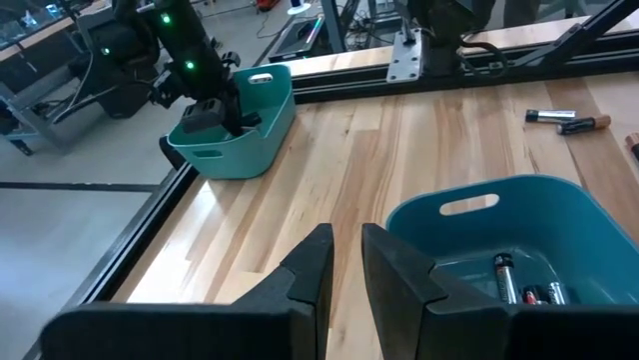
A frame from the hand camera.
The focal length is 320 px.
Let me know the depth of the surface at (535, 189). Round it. around 25 cm
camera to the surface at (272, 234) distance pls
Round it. around 38 cm
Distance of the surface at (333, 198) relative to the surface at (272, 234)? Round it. around 9 cm
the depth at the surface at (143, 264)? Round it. around 40 cm
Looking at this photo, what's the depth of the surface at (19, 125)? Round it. around 301 cm
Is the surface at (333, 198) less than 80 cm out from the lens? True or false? true
